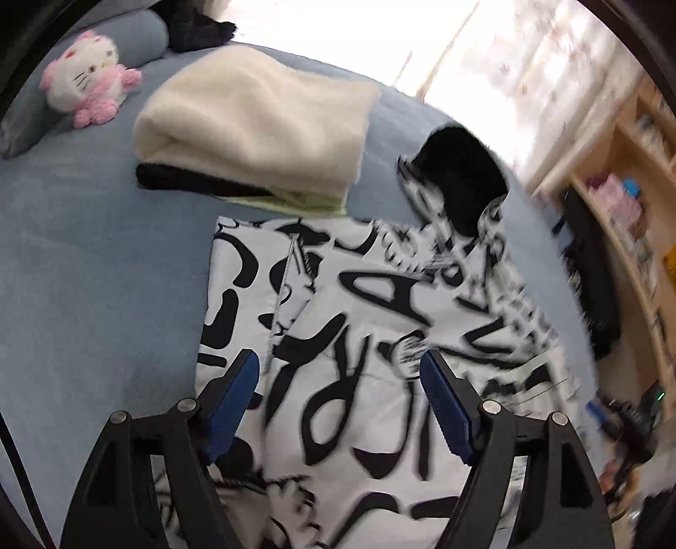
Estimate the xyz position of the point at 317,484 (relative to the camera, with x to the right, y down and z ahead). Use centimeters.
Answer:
(-1.5, 15.3, 15.7)

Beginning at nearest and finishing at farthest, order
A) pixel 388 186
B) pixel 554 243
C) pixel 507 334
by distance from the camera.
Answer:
pixel 507 334 < pixel 388 186 < pixel 554 243

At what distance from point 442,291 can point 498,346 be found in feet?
0.36

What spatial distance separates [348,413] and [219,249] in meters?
0.19

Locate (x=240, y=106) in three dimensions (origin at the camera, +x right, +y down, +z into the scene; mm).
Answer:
(-115, -216, 239)

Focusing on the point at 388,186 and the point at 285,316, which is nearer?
the point at 285,316

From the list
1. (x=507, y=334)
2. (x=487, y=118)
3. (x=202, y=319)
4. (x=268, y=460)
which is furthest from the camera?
(x=487, y=118)

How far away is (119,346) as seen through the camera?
0.15 metres

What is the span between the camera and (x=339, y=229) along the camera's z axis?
0.954 feet

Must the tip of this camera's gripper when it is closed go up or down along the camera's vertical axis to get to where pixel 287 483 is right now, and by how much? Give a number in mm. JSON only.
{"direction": "down", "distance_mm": 111}

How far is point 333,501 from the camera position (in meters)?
0.15

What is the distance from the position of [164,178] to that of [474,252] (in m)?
0.47

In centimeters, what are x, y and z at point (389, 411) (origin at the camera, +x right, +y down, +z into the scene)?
(4.7, 11.0, 20.8)

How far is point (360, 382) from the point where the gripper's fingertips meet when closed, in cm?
10.1

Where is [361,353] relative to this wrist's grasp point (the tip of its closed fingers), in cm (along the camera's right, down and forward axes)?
(2.3, 2.7, 10.1)

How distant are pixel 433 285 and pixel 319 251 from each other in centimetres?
14.8

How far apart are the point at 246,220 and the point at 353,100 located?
0.789 ft

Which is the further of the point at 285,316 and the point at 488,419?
the point at 285,316

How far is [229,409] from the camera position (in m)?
0.07

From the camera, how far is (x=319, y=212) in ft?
0.99

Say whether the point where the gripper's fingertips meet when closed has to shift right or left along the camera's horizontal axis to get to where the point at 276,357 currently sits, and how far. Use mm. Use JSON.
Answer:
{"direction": "left", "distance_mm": 47}

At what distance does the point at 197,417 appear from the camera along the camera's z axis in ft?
0.21

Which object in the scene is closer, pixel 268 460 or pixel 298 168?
pixel 268 460

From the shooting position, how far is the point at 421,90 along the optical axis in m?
0.89

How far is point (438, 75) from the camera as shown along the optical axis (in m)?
0.80

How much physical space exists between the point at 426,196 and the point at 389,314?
9.67 inches

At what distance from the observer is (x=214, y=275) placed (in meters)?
0.21
